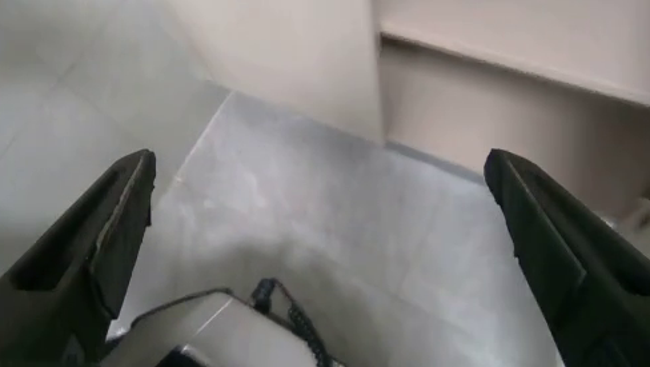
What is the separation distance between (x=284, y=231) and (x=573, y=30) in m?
0.620

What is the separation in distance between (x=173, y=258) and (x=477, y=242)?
647mm

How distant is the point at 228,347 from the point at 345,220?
0.342m

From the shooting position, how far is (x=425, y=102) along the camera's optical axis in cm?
82.7

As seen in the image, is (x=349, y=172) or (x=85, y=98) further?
(x=349, y=172)

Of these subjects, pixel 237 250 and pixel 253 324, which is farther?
pixel 237 250

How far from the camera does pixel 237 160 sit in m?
1.001

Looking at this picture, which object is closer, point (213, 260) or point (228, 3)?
point (228, 3)

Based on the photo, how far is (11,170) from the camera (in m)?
0.615

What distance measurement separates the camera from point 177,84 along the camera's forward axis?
82.7 cm

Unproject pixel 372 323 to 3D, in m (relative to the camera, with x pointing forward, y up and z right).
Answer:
(0.825, -0.261, 0.087)

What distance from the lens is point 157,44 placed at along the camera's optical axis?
737 millimetres

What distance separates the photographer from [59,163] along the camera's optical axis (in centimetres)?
68.1

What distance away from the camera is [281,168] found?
968 millimetres

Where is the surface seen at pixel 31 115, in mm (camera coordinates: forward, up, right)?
(602, 99, -429)

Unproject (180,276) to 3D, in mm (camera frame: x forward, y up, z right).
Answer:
(963, -211, -325)

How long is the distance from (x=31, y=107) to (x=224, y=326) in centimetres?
44.3

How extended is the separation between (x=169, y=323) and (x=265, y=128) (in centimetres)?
48.2

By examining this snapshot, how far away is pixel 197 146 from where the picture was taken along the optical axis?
1019 mm

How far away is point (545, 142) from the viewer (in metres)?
0.756

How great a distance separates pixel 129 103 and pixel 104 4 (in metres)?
0.179
